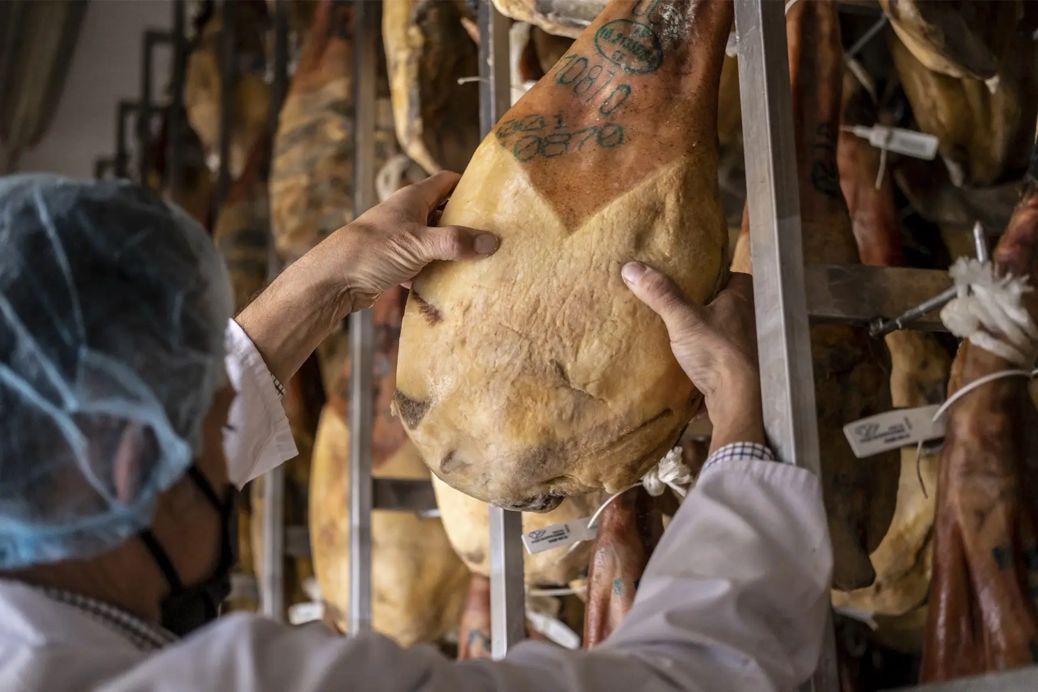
How wide is the white hanging tag @ (894, 429), for grasping purposes? I need it in centimeters.
=> 3.0 cm
what is distance of the face mask to the camera
I need it in centimeters.
=> 106.1 cm
Before I go further, how long is the white hanging tag @ (894, 429)? I need it in centimeters.
=> 7.7 cm
